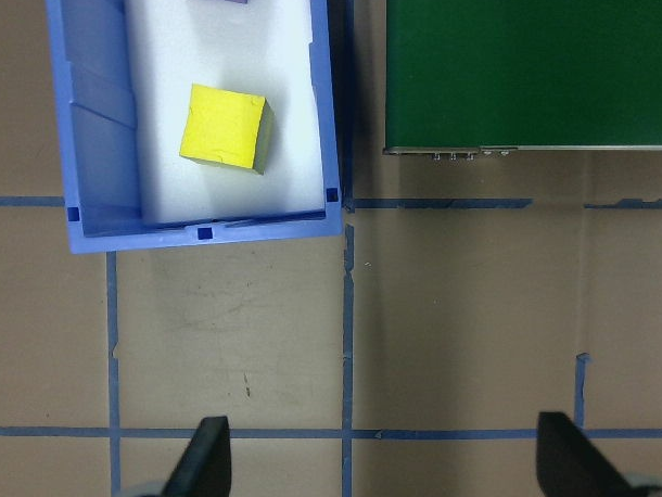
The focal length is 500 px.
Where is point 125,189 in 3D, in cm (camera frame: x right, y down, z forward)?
(-17.9, -5.2, 44.2)

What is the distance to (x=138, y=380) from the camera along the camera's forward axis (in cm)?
52.3

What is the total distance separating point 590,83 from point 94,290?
1.650ft

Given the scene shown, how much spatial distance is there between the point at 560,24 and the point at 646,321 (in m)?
0.304

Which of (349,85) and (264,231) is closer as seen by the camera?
(264,231)

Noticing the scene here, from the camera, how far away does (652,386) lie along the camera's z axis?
50.5 centimetres

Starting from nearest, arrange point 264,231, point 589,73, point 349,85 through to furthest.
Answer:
point 264,231 < point 589,73 < point 349,85

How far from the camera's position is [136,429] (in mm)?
527

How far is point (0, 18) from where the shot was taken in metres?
0.500

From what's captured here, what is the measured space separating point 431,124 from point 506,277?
182mm

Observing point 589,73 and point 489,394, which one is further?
point 489,394

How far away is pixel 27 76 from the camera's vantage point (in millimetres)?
503

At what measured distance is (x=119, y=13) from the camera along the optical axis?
45.5 centimetres

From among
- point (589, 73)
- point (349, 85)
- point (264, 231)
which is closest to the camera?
point (264, 231)

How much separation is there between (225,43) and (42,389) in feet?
1.296

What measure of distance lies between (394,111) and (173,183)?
212 mm

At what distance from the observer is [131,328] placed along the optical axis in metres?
0.519

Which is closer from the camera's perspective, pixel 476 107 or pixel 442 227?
pixel 476 107

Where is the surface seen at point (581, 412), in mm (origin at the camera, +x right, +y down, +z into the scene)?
(256, 169, 510)

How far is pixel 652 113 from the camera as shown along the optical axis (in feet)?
1.358

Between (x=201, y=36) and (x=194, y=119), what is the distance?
104 mm

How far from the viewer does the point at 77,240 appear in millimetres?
369

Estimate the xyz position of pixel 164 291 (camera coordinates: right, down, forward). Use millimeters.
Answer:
(-169, 44, 515)
